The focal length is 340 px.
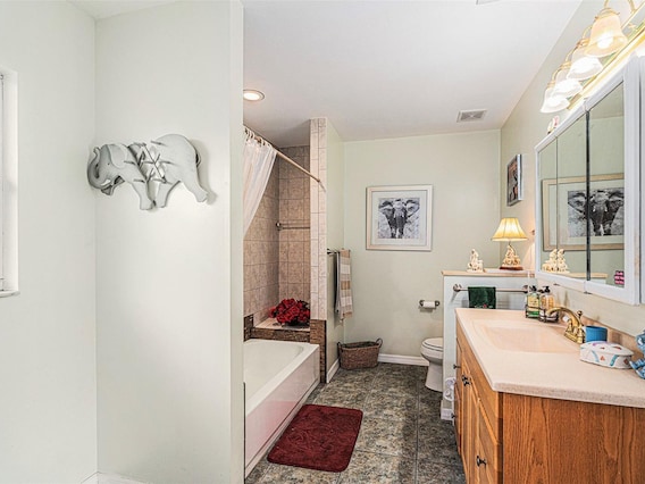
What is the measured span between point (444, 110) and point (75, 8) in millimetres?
2605

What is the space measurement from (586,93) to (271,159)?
185 centimetres

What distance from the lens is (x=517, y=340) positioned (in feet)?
5.47

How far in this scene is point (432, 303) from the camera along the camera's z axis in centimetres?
362

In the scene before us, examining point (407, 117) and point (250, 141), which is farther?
point (407, 117)

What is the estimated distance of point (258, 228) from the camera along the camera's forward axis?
3.70 m

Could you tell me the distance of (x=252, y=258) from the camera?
3.57m

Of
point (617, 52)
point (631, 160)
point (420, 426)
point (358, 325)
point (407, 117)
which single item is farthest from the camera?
point (358, 325)

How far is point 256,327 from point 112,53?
2.54 meters

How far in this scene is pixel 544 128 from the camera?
2.08 meters

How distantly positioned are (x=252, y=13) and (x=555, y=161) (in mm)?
1715

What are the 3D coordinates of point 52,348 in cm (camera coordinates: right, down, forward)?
(-126, 50, 166)

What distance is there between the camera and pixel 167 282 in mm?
1754

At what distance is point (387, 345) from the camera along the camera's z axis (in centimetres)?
382

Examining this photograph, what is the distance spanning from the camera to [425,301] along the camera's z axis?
12.0 ft

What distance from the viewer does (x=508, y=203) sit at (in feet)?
10.0

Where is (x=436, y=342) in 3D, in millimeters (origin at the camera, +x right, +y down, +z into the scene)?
(1067, 936, 3134)

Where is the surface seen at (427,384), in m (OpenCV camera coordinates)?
(0.96, 1.30, 3.07)

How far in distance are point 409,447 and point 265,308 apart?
83.7 inches

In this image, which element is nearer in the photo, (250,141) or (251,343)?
(250,141)

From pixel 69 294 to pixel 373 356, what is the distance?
2.75 metres

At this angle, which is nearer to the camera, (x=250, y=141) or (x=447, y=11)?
(x=447, y=11)

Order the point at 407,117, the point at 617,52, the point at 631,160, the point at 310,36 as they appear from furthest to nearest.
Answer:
the point at 407,117, the point at 310,36, the point at 617,52, the point at 631,160
